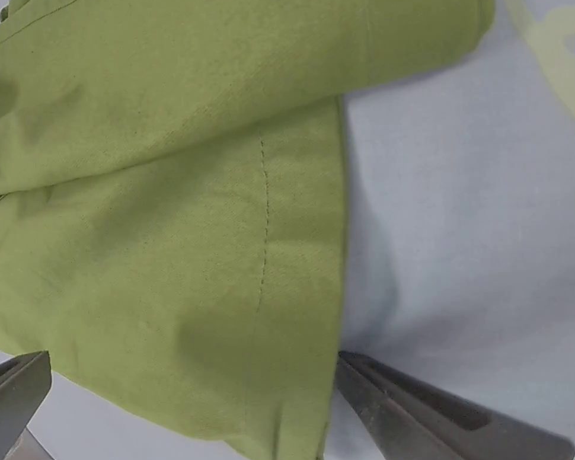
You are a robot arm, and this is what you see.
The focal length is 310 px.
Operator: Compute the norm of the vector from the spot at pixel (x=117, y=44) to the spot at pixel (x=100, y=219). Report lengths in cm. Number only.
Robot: 6.7
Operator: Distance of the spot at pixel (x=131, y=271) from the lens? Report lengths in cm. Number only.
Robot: 10.0
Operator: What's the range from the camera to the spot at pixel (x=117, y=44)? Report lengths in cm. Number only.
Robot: 8.8
